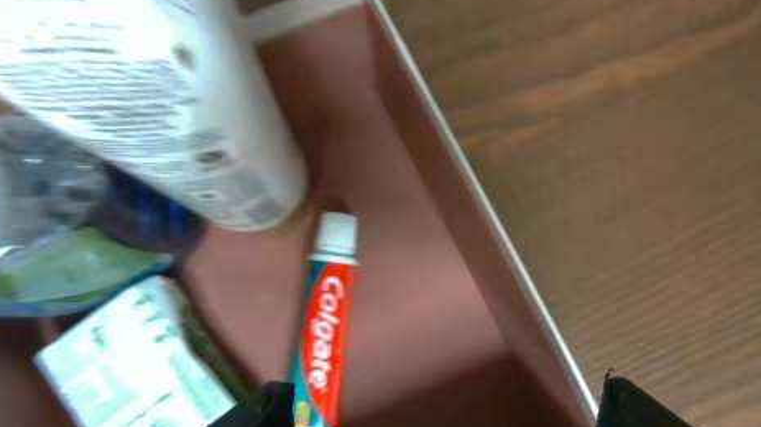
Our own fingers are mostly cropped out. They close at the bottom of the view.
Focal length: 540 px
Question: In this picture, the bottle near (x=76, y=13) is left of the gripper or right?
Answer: left

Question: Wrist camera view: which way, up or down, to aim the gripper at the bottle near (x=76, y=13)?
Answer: up

